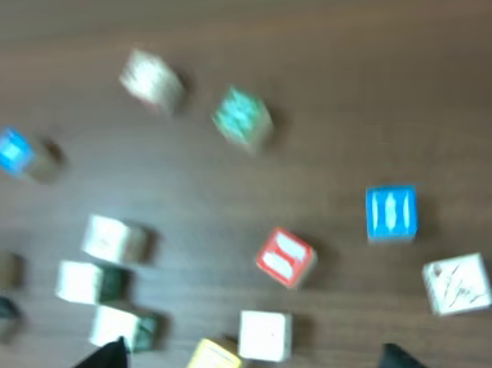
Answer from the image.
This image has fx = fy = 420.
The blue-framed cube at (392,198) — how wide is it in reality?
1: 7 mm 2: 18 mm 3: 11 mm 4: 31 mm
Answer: 4
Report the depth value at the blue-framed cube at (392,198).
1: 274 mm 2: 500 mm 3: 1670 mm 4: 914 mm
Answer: 1
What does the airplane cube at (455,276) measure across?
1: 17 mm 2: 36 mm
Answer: 2
